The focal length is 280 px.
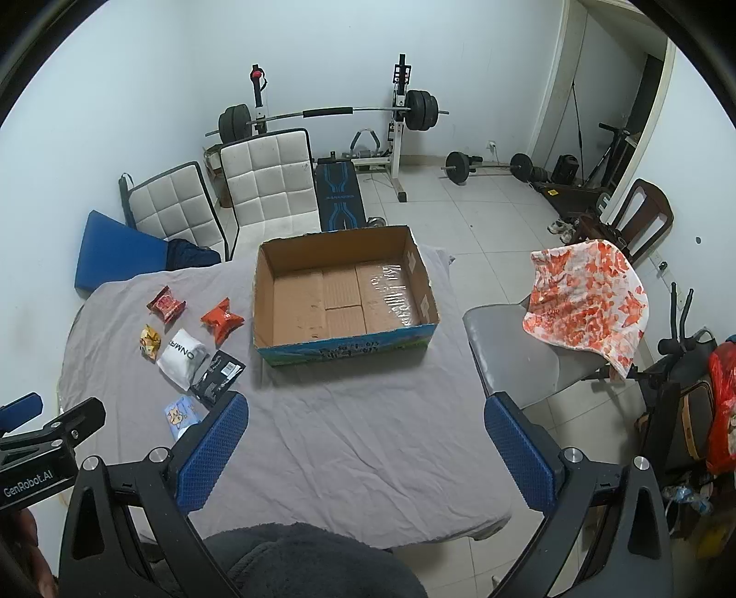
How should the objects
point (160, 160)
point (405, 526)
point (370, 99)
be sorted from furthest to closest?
point (370, 99), point (160, 160), point (405, 526)

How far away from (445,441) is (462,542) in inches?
34.82

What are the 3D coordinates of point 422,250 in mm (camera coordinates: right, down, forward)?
(157, -170, 735)

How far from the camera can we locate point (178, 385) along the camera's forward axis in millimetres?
519

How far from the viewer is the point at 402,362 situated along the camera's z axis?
22.31 inches

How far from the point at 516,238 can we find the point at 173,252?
7.230 ft

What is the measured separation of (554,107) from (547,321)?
250.2 centimetres

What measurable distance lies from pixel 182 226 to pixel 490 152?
273.6cm

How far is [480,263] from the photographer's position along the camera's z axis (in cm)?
170.8

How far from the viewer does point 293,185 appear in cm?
116.1

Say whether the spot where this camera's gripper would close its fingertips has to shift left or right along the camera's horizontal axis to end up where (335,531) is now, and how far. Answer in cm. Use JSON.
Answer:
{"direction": "left", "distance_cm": 5.2}

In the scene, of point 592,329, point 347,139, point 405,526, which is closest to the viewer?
point 405,526

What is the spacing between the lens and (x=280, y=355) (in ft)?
1.68

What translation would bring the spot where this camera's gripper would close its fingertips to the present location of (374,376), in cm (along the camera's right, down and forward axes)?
(1.8, 8.6, 42.2)

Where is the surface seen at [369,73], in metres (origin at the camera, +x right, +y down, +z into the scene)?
(0.036, -1.824, 1.570)

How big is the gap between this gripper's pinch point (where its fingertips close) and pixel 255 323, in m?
0.41

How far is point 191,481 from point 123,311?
85.6cm

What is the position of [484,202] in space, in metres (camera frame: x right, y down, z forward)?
(1.014, -0.938, 2.104)

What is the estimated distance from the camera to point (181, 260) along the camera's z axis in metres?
1.02

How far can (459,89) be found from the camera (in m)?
1.74

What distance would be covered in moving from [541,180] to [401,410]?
9.797 feet

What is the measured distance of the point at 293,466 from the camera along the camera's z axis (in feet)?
1.48

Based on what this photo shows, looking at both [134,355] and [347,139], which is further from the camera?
[347,139]

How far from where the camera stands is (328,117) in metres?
1.81

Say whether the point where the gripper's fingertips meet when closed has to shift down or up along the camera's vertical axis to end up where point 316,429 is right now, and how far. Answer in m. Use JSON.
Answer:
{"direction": "down", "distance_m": 0.178}

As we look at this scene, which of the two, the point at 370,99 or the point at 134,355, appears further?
the point at 370,99

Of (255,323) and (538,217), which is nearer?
(255,323)
